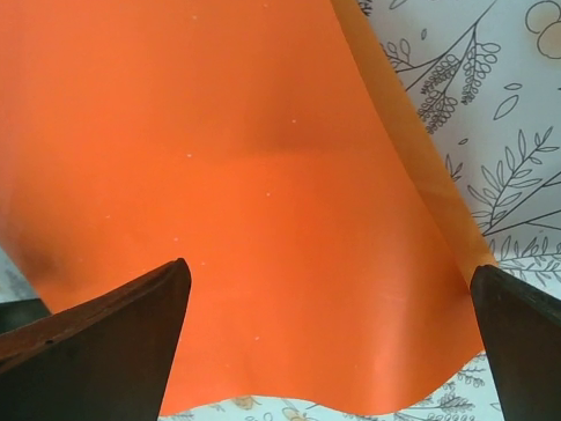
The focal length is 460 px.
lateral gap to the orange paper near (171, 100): 64mm left
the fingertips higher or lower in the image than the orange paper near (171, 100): lower
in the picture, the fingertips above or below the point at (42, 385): above
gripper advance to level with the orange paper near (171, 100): 71mm
